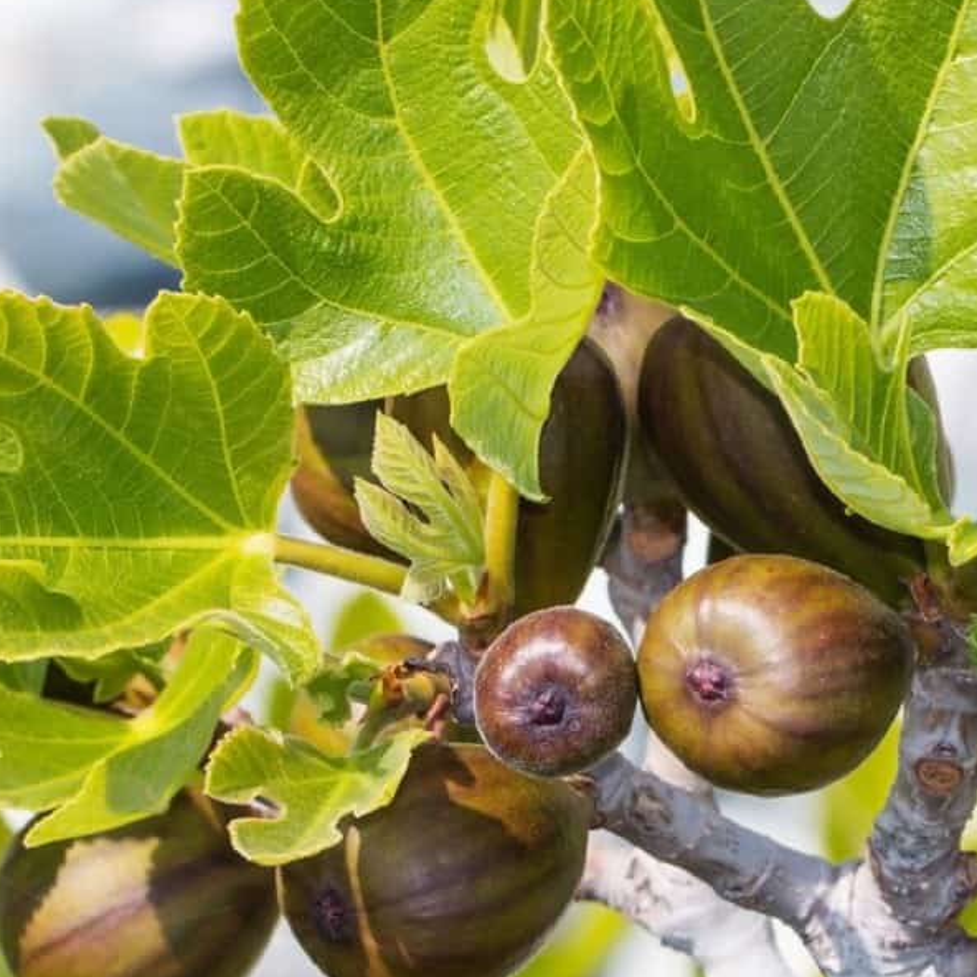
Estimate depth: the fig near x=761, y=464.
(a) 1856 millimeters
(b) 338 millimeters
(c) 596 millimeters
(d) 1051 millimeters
c
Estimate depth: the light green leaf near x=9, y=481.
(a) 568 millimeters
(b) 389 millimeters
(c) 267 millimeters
a
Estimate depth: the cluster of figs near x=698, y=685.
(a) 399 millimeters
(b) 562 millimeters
b
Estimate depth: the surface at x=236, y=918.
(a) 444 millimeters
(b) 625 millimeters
b
